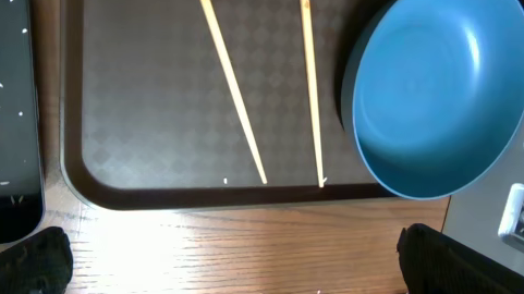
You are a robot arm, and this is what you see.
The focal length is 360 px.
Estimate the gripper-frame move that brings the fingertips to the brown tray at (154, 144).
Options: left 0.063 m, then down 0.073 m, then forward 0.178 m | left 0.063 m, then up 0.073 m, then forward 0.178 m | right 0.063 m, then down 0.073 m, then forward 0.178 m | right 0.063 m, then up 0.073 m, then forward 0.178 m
left 0.063 m, then down 0.073 m, then forward 0.178 m
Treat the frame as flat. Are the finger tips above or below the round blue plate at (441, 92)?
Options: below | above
below
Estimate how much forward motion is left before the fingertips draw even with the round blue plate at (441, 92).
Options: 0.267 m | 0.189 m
0.267 m
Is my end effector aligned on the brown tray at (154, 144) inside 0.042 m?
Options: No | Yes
No
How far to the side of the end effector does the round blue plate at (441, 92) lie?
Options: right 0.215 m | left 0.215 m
right 0.215 m
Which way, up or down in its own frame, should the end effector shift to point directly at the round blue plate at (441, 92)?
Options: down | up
down
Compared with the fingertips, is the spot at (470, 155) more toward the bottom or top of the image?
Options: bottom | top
top
